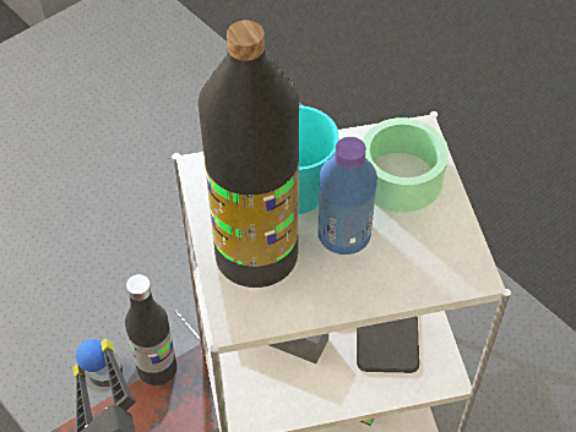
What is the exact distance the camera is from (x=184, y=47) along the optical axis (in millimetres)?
1915

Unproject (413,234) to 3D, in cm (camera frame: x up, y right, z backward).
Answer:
(-2.0, 13.5, -106.8)

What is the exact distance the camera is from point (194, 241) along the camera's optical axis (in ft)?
3.49

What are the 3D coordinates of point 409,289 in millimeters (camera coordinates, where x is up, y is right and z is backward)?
(-76, 126, -1025)

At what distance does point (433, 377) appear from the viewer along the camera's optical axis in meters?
1.22

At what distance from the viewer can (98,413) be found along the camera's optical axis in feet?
4.78

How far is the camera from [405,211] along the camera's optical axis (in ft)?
3.56

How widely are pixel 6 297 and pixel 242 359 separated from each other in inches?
20.38

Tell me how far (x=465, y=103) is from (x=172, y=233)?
1.49 metres

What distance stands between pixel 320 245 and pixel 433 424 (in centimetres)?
48.9

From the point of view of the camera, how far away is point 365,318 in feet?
3.30

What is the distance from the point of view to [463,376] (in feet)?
4.00

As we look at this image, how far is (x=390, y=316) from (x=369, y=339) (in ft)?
0.78

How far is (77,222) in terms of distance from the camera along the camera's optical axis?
166.5cm

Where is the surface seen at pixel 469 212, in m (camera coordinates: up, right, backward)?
(0.004, 0.199, -1.085)

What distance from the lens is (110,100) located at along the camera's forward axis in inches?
72.07

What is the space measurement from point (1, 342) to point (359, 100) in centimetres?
162.3
